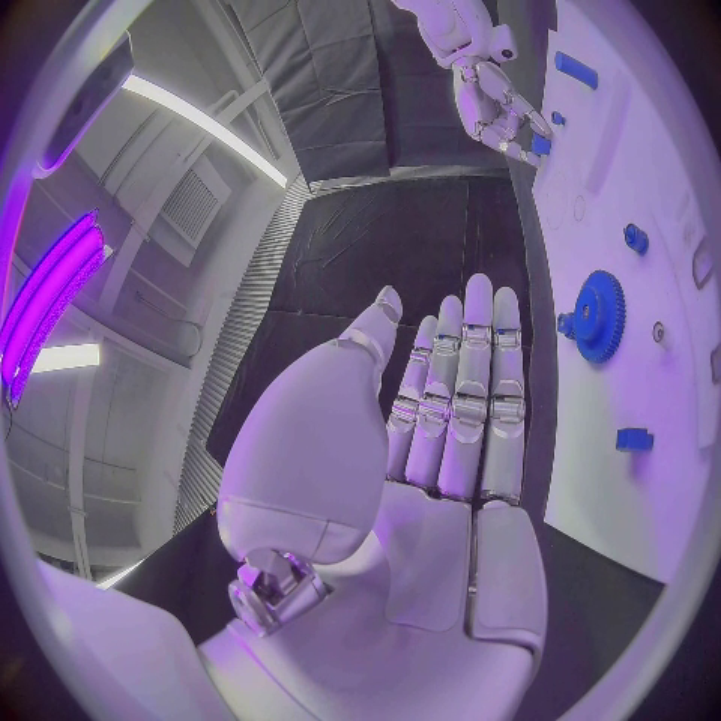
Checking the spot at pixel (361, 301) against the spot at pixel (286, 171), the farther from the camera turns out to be the spot at pixel (286, 171).
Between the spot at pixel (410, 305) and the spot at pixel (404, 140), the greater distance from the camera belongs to the spot at pixel (404, 140).
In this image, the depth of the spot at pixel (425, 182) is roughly 94.8 cm.
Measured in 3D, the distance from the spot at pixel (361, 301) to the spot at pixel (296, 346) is 36.0 cm.
